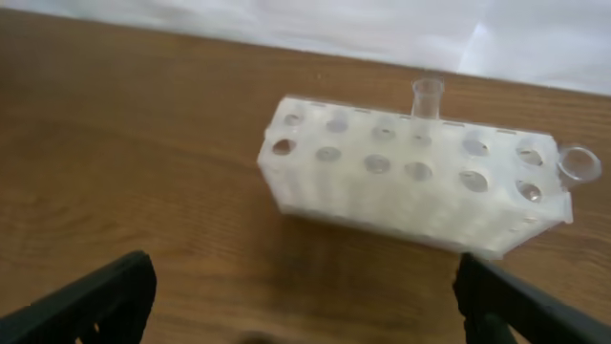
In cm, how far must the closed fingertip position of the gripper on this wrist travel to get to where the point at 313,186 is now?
14.1

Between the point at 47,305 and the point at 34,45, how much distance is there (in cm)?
56.8

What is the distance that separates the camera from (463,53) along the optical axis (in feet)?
1.054

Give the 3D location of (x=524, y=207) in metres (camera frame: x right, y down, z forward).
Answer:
(0.122, 0.018, 0.172)

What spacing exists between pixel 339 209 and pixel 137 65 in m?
0.339

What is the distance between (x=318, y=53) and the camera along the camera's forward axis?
0.382m

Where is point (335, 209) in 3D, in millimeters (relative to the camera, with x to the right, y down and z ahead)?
(25, 29, 262)

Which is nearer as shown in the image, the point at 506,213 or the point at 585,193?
the point at 506,213

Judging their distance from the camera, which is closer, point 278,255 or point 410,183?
point 410,183

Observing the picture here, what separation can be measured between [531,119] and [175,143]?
0.364 metres

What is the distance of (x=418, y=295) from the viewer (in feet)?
0.778

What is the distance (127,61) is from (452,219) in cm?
43.7

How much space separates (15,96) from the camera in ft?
1.328

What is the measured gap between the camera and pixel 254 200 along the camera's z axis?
292mm

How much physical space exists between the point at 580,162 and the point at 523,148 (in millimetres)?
144

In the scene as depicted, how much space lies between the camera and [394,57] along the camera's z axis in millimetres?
352

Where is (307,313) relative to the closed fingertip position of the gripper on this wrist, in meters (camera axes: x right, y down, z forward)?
(0.001, 0.078, 0.141)

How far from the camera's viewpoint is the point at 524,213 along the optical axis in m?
0.175

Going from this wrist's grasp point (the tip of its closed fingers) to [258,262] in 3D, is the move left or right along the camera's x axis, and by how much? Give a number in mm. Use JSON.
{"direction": "left", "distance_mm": 41}

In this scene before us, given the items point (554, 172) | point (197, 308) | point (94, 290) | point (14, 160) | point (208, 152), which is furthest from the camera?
point (14, 160)

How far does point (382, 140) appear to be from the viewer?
20.3cm

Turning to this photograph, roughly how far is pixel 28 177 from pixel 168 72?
194 mm

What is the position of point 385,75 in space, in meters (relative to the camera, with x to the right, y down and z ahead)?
(0.090, -0.113, 0.352)

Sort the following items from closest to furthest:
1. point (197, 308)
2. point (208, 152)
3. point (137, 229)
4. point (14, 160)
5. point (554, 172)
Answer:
point (554, 172)
point (197, 308)
point (137, 229)
point (208, 152)
point (14, 160)

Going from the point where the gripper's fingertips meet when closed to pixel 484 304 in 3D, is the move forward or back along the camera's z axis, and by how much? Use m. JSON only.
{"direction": "back", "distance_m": 0.018}

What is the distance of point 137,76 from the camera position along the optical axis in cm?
39.7

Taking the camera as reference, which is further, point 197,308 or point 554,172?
point 197,308
